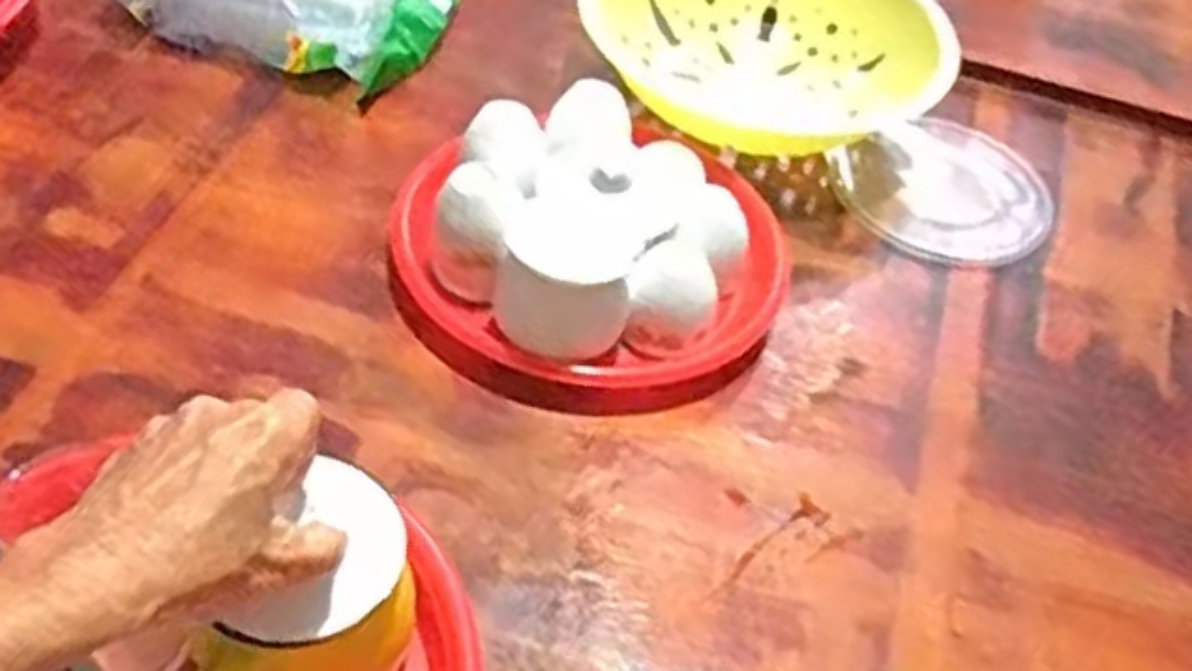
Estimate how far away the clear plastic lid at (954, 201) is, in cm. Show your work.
Opposite edges: (828, 154), (1048, 237)
True size ≈ 15.7 cm
Size in pixels = √((1048 - 828)² + (237 - 154)²) = 235 px
Focal length ≈ 1180 px
Depth = focal length × true size / size in pixels = 1180 × 15.7 / 235 = 78.8 cm
